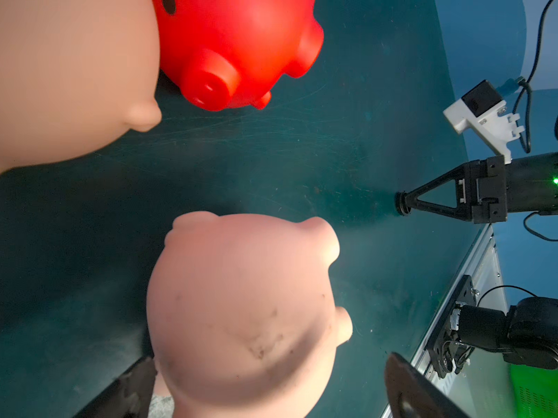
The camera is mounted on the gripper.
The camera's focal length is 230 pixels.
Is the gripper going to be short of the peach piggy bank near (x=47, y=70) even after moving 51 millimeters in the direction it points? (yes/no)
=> no
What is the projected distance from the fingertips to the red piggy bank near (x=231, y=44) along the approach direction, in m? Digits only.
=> 0.081
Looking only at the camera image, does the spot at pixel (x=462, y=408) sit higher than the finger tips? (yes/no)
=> no
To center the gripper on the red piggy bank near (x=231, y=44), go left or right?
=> left
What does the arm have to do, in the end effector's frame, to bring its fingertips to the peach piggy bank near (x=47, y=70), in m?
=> 0.074 to the left / 0.094 up / 0.028 forward
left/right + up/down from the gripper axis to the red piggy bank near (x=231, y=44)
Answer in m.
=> 0.019 to the left / 0.108 up
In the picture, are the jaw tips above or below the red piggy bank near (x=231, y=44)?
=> below
